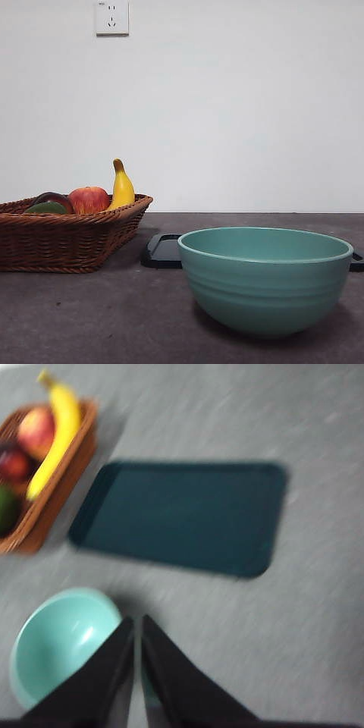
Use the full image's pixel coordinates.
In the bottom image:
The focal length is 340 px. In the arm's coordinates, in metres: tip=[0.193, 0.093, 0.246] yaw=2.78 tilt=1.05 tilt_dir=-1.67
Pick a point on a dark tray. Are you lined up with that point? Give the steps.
Dark tray: at (183, 515)
Going straight down, the gripper lands at: (242, 724)
Offset right in the image: about -0.031 m
Offset up in the image: about 0.231 m
Image right, in the arm's axes = (cos(yaw), sin(yaw)) = (cos(2.78), sin(2.78)) = (-0.935, 0.354)
Image up, in the arm's axes = (-sin(yaw), cos(yaw)) = (-0.354, -0.935)
Move = offset right * image right + offset up * image up = -0.031 * (-0.935, 0.354) + 0.231 * (-0.354, -0.935) = (-0.053, -0.227) m
Goal = tip + move = (0.193, 0.093) + (-0.053, -0.227) = (0.140, -0.134) m
Distance to move = sqrt((-0.053)^2 + (-0.227)^2) = 0.233 m
Lined up (within 0.02 m)? 0.233 >= 0.02, so no
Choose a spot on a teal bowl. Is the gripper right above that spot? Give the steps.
Teal bowl: at (63, 642)
Going straight down, the gripper lands at: (242, 724)
Offset right in the image: about -0.178 m
Offset up in the image: about 0.087 m
Image right, in the arm's axes = (cos(yaw), sin(yaw)) = (cos(2.78), sin(2.78)) = (-0.935, 0.354)
Image up, in the arm's axes = (-sin(yaw), cos(yaw)) = (-0.354, -0.935)
Move = offset right * image right + offset up * image up = -0.178 * (-0.935, 0.354) + 0.087 * (-0.354, -0.935) = (0.136, -0.144) m
Goal = tip + move = (0.193, 0.093) + (0.136, -0.144) = (0.329, -0.051) m
Distance to move = sqrt(0.136^2 + (-0.144)^2) = 0.198 m
Lined up (within 0.02 m)? 0.198 >= 0.02, so no
